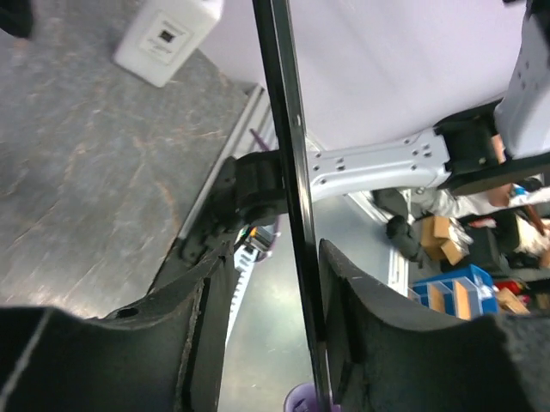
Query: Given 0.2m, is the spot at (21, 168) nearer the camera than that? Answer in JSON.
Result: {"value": false}
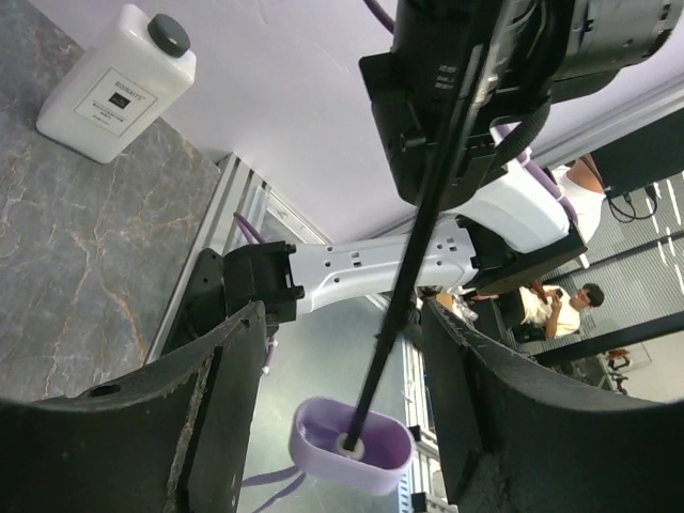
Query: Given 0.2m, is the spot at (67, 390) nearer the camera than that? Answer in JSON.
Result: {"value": false}
